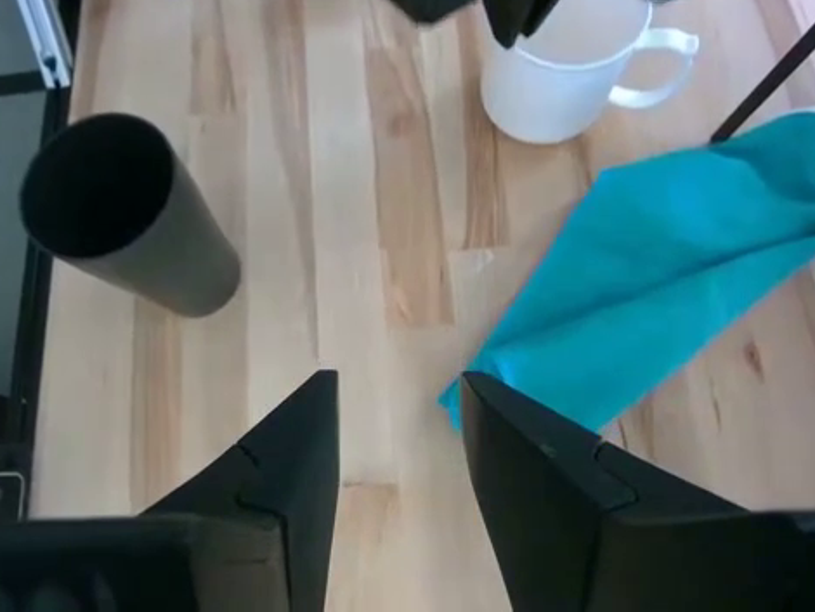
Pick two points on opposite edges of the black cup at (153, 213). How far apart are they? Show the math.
Real size ≈ 12.2 cm
Opposite edges: (37, 158), (236, 253)
Size in the image = sqrt((236 - 37)^2 + (253 - 158)^2) = 221 px
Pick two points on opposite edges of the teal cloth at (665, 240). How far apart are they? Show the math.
Real size ≈ 11.3 cm
Opposite edges: (610, 170), (729, 322)
Size in the image = sqrt((729 - 610)^2 + (322 - 170)^2) = 193 px
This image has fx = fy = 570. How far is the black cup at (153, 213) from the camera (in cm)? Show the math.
Depth = focal length * real size / size in the image = 570 * 12.2 / 221 = 31.5 cm
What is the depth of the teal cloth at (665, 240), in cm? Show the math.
Depth = focal length * real size / size in the image = 570 * 11.3 / 193 = 33.4 cm
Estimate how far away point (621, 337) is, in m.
0.324
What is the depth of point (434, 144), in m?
0.397
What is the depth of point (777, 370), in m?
0.332
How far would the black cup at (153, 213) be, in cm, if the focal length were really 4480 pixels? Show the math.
Depth = focal length * real size / size in the image = 4480 * 12.2 / 221 = 247.3 cm
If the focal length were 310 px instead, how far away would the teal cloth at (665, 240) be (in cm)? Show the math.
Depth = focal length * real size / size in the image = 310 * 11.3 / 193 = 18.2 cm
